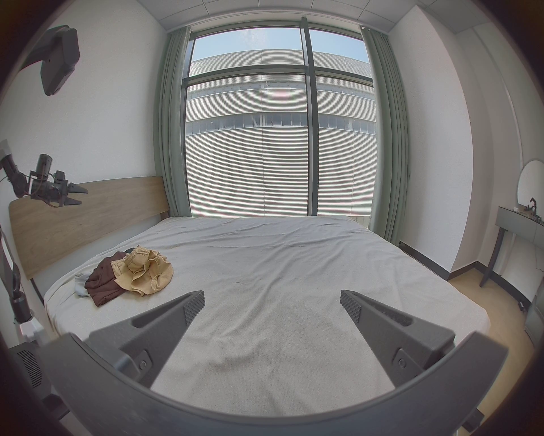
[request] the depth at point (229,201) (millimetres)? Leave out the unit.
[reply] 1595
[request] the depth at point (401,275) (millimetres)? Leave out the unit.
[reply] 471
[request] the depth at point (143,293) (millimetres)? Leave out the unit.
[reply] 418
[request] the depth at point (395,155) (millimetres)? Leave out the unit.
[reply] 1198
[request] the depth at point (302,327) (millimetres)? Leave out the unit.
[reply] 336
[request] the depth at point (324,136) (millimetres)? Leave out the unit.
[reply] 1343
